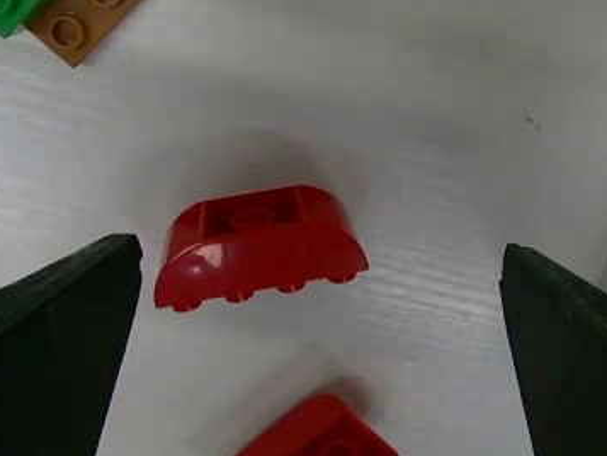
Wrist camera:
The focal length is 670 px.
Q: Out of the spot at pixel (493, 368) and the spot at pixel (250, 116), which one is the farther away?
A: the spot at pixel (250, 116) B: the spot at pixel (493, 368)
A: B
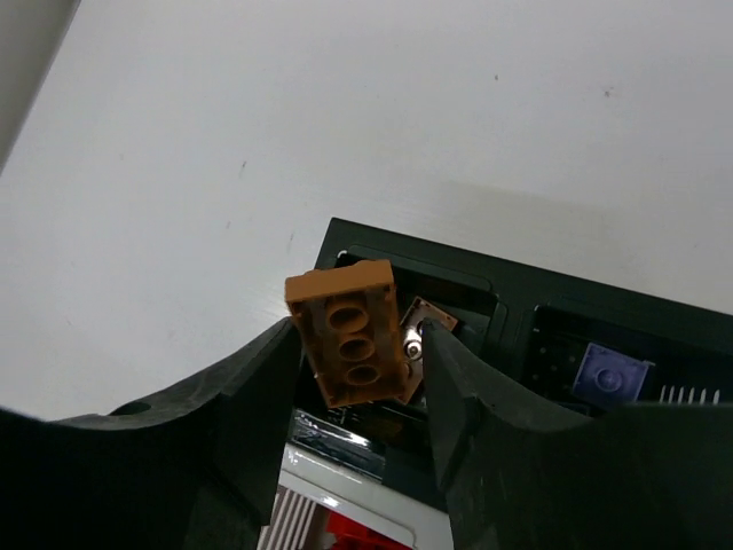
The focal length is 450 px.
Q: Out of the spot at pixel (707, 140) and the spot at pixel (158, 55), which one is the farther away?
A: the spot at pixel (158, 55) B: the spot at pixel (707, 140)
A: A
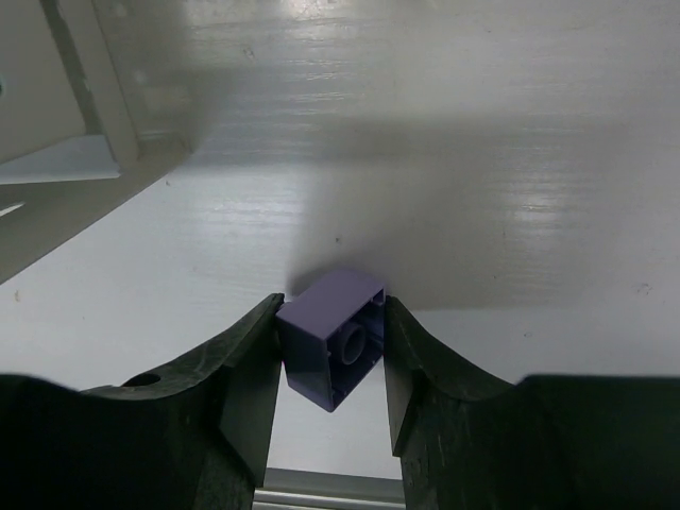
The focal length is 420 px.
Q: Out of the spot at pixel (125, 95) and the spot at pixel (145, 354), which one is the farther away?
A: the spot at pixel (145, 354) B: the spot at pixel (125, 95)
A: A
